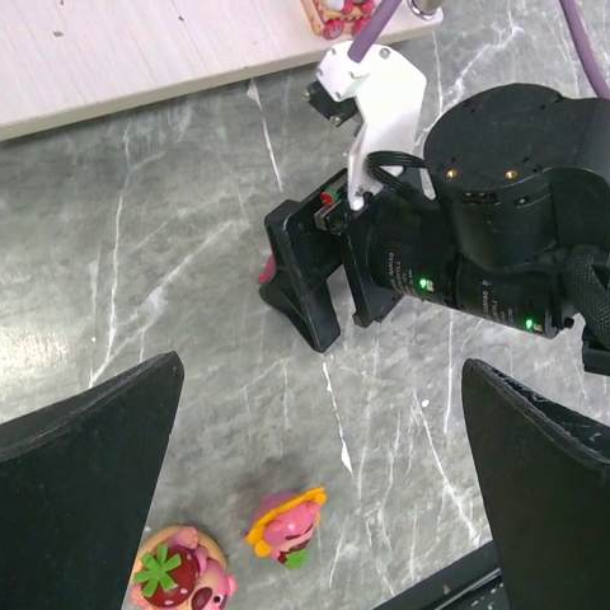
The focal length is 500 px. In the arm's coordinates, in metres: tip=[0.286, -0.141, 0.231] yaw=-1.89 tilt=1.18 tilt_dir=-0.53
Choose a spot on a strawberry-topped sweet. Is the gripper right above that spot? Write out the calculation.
Strawberry-topped sweet: at (167, 578)
Spot straight below the gripper: (180, 402)
Gap right in the picture: about -0.008 m
Gap up in the picture: about -0.097 m
Picture right, in the arm's axes = (cos(yaw), sin(yaw)) = (cos(-1.89), sin(-1.89)) = (-0.314, -0.949)
Picture up, in the arm's axes = (-sin(yaw), cos(yaw)) = (0.949, -0.314)
Move = gap right * picture right + gap up * picture up = -0.008 * (-0.314, -0.949) + (-0.097) * (0.949, -0.314) = (-0.090, 0.038) m
New position = tip + move = (0.286, -0.141) + (-0.090, 0.038) = (0.196, -0.103) m
Distance to move = sqrt((-0.090)^2 + 0.038^2) = 0.098 m
Lined up (within 0.02 m)? 0.098 >= 0.02, so no
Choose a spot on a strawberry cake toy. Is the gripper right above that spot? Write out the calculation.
Strawberry cake toy: at (285, 517)
Spot straight below the gripper: (180, 402)
Gap right in the picture: about 0.060 m
Gap up in the picture: about -0.070 m
Picture right, in the arm's axes = (cos(yaw), sin(yaw)) = (cos(-1.89), sin(-1.89)) = (-0.314, -0.949)
Picture up, in the arm's axes = (-sin(yaw), cos(yaw)) = (0.949, -0.314)
Move = gap right * picture right + gap up * picture up = 0.060 * (-0.314, -0.949) + (-0.070) * (0.949, -0.314) = (-0.085, -0.035) m
New position = tip + move = (0.286, -0.141) + (-0.085, -0.035) = (0.201, -0.176) m
Distance to move = sqrt((-0.085)^2 + (-0.035)^2) = 0.092 m
Lined up (within 0.02 m)? 0.092 >= 0.02, so no
